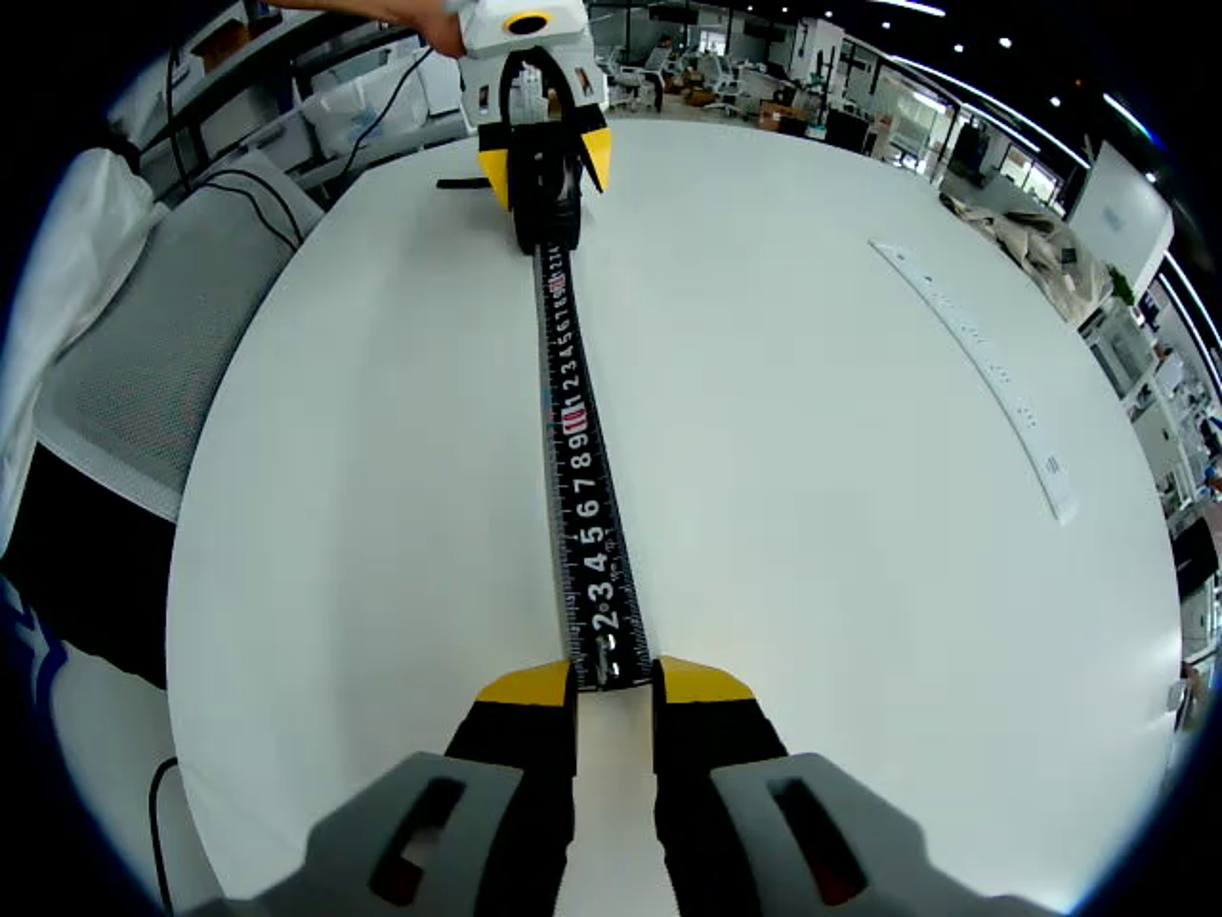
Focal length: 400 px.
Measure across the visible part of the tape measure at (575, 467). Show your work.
Physical size ≈ 2.4 cm
Opposite edges: (548, 473), (608, 461)
Size in the image = √((608 - 548)² + (473 - 461)²) = 61 px
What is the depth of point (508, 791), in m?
0.048
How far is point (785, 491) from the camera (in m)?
0.158
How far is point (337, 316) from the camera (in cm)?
21.6
